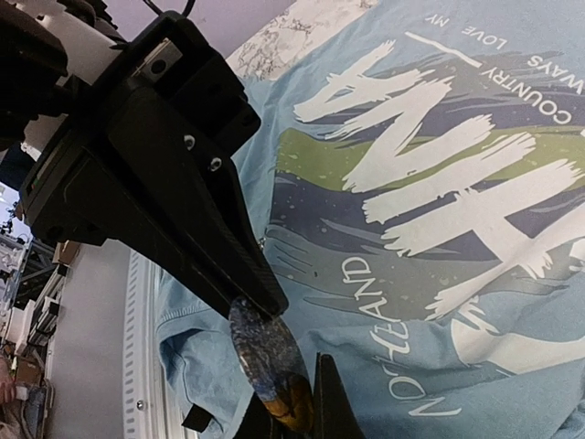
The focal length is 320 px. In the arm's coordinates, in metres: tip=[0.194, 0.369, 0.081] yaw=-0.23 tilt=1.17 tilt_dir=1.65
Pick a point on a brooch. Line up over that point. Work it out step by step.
Brooch: at (264, 352)
Where the gripper would land: (360, 383)
Offset right in the image: about 0.010 m, after correcting for the viewing angle (in raw pixels, the point is left of the landing spot)
Offset up in the image: about 0.003 m
Image right, in the arm's axes = (cos(yaw), sin(yaw)) = (cos(-0.23), sin(-0.23)) = (0.974, -0.228)
Image up, in the arm's axes = (-sin(yaw), cos(yaw)) = (0.228, 0.974)
Move = offset right * image right + offset up * image up = 0.010 * (0.974, -0.228) + 0.003 * (0.228, 0.974) = (0.010, 0.001) m
Goal = tip + move = (0.194, 0.369) + (0.010, 0.001) = (0.204, 0.370) m
Distance to move = sqrt(0.010^2 + 0.001^2) = 0.010 m
Already lined up (within 0.02 m)? 0.010 < 0.02, so yes
